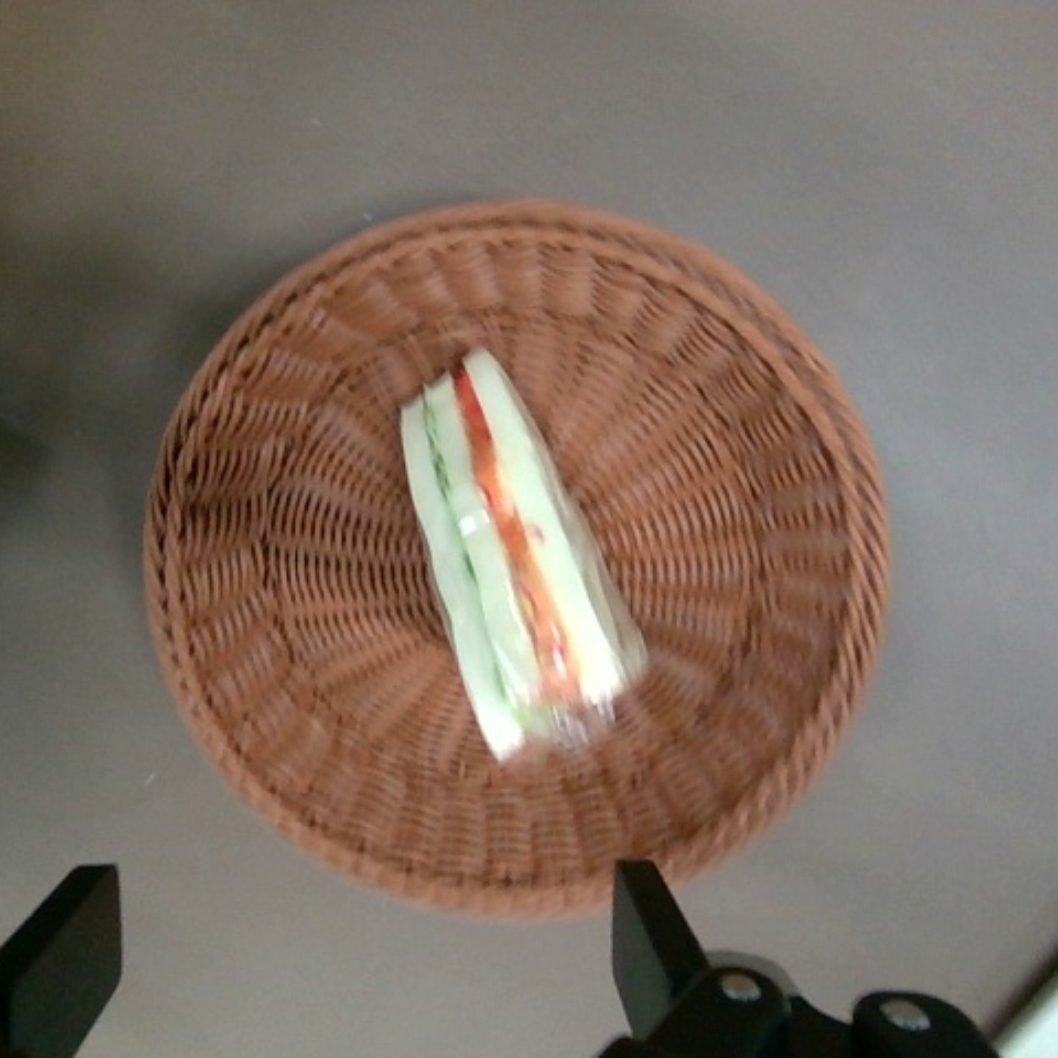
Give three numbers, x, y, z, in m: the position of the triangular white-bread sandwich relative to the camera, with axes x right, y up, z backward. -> [0.009, -0.008, -0.287]
